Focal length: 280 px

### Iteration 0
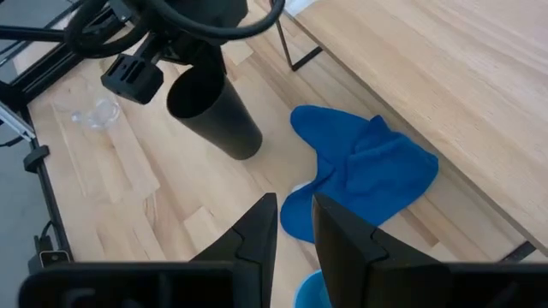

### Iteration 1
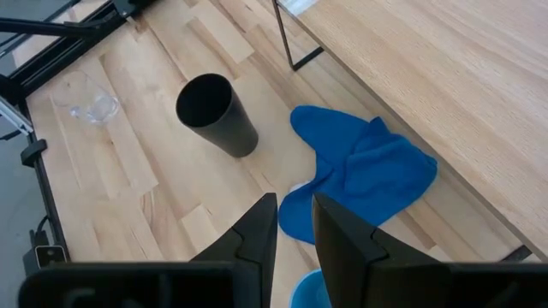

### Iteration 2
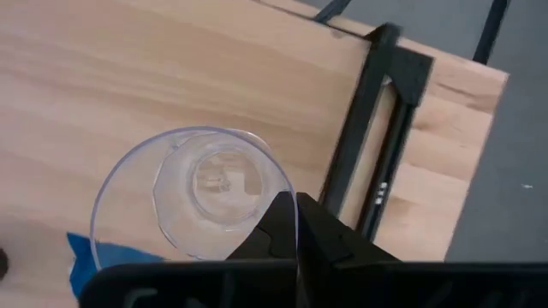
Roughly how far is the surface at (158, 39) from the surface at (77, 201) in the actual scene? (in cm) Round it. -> Looks like 13 centimetres.
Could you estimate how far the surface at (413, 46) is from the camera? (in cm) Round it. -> 34 centimetres.
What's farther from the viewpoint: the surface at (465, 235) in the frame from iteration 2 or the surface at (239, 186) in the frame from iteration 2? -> My answer is the surface at (465, 235) in the frame from iteration 2.
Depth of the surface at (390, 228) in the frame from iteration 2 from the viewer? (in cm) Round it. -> The depth is 37 centimetres.
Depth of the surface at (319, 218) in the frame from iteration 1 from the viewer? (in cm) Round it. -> Roughly 10 centimetres from the viewpoint.
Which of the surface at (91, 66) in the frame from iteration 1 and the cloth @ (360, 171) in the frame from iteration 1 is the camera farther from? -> Looks like the surface at (91, 66) in the frame from iteration 1.
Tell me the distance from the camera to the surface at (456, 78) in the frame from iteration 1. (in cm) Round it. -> About 25 centimetres.
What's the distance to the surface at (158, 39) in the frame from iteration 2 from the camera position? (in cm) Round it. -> That's 19 centimetres.
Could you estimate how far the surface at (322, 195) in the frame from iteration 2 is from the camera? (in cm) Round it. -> Its depth is about 20 centimetres.
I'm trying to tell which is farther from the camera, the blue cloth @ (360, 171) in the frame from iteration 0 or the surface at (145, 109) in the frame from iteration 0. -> The surface at (145, 109) in the frame from iteration 0, by depth.
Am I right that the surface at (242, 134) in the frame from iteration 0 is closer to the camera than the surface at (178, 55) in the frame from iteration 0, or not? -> no
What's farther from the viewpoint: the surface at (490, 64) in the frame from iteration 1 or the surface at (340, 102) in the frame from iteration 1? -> The surface at (340, 102) in the frame from iteration 1.
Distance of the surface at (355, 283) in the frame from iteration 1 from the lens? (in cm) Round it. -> Somewhere near 7 centimetres.
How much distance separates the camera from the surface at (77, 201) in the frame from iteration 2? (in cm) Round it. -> Close to 20 centimetres.
